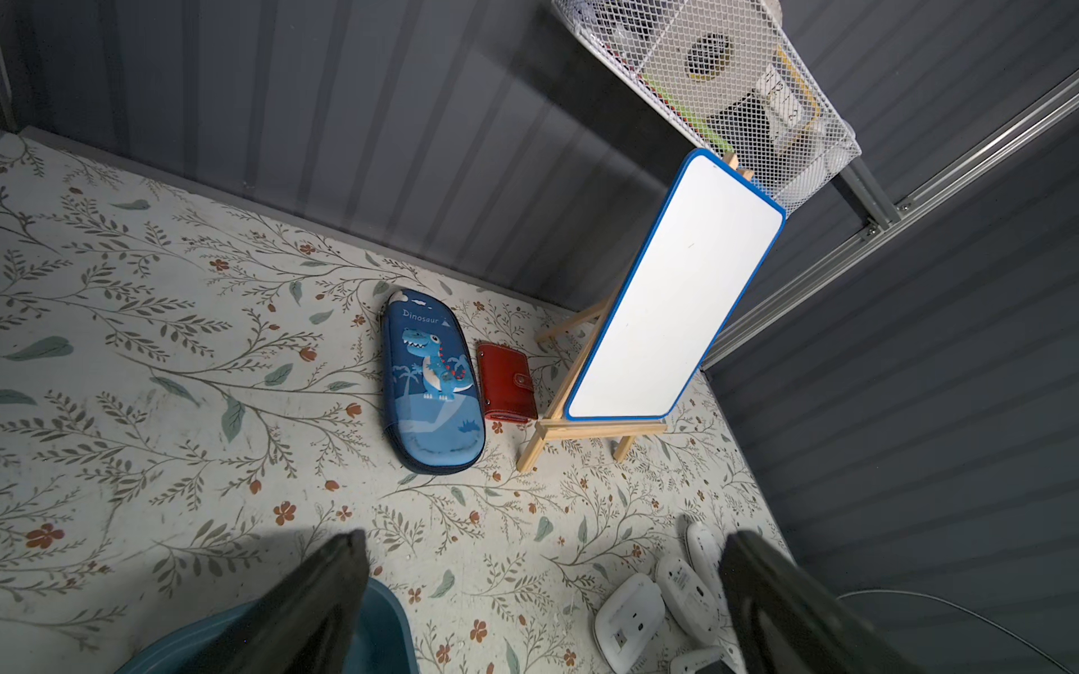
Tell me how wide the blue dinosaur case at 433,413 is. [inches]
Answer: approx. 4.1 inches
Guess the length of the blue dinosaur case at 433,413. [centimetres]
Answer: approx. 21.5 centimetres
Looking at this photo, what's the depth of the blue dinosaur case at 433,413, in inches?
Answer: approx. 16.0 inches
